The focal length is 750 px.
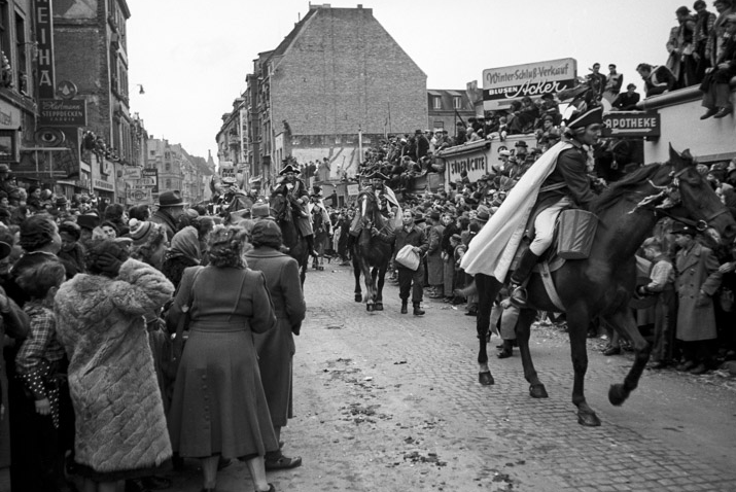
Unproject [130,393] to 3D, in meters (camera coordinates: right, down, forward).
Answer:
(-1.48, 0.92, 4.63)

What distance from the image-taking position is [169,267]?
6353 millimetres

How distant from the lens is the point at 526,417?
7114mm

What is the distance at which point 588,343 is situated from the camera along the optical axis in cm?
1123

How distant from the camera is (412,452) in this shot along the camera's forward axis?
612 centimetres

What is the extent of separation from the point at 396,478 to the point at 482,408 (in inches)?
82.6

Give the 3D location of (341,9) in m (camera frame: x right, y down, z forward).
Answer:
(-2.18, -19.19, 60.80)

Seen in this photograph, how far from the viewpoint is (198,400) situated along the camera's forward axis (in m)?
5.09

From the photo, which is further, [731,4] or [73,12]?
[73,12]

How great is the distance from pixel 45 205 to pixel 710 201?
14177mm

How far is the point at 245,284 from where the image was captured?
5177 millimetres

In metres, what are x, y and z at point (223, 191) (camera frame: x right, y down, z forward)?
(-3.02, -1.13, 15.66)

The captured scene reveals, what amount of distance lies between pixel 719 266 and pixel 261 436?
636 centimetres

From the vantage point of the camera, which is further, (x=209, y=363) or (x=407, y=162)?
(x=407, y=162)

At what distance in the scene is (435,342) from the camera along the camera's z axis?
11125mm

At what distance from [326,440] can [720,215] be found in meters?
4.03

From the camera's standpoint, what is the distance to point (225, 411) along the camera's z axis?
16.6ft

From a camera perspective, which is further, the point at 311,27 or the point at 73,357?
the point at 311,27

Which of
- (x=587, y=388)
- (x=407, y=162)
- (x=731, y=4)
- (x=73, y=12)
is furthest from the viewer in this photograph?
(x=73, y=12)

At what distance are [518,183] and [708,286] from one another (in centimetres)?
273

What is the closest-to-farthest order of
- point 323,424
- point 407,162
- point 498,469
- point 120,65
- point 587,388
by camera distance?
1. point 498,469
2. point 323,424
3. point 587,388
4. point 407,162
5. point 120,65

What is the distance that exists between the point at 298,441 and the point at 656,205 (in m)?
3.98

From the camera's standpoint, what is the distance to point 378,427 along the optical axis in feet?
22.4
